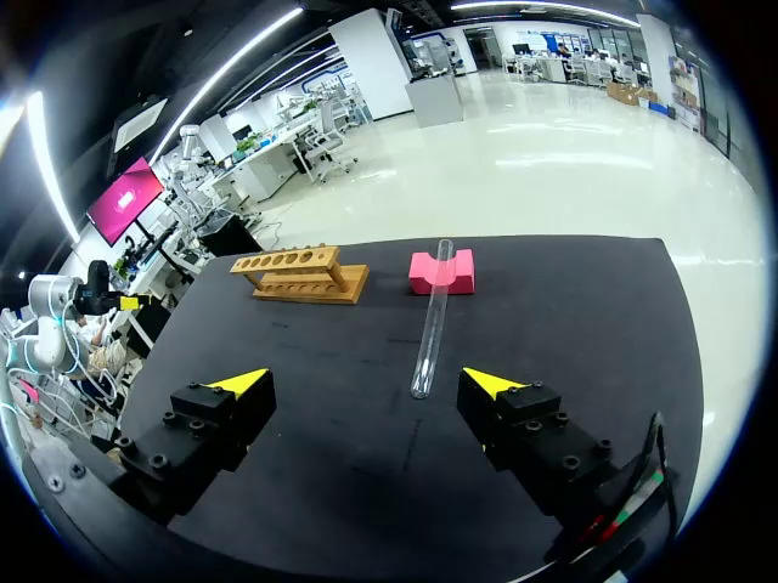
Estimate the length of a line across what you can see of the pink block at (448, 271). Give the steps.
Actual span ≈ 7.8 cm
Opposite edges: (410, 273), (473, 271)
Span in the image = sqrt((473 - 410)^2 + (273 - 271)^2) = 63 px
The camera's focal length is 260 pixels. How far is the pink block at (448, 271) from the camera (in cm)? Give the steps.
Distance = focal length * actual span / span in the image = 260 * 7.8 / 63 = 32.2 cm
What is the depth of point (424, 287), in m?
0.326
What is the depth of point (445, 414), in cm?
22.7
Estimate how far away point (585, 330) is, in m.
0.212
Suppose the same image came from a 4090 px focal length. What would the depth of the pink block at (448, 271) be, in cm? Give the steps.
Distance = focal length * actual span / span in the image = 4090 * 7.8 / 63 = 506.4 cm
